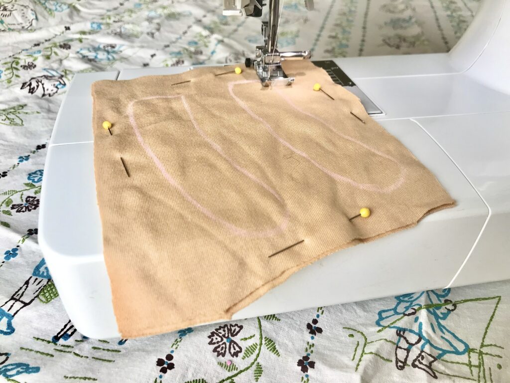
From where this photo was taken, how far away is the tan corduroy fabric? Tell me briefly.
The estimated depth of the tan corduroy fabric from the camera is 29.6 centimetres.
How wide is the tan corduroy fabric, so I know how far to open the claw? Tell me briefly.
The estimated width of the tan corduroy fabric is 14.0 centimetres.
